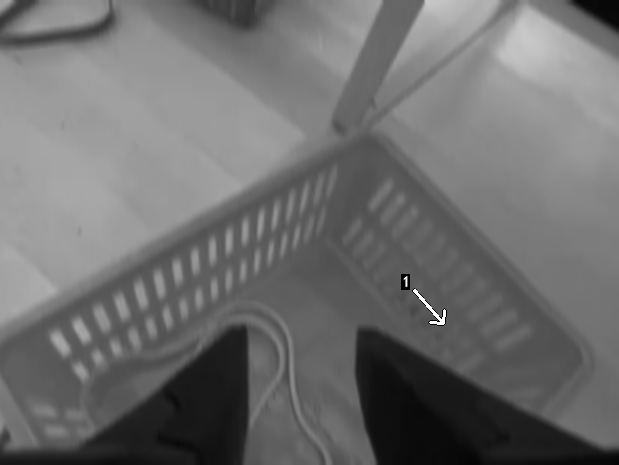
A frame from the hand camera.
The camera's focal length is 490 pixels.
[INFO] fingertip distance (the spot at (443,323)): 0.107 m.
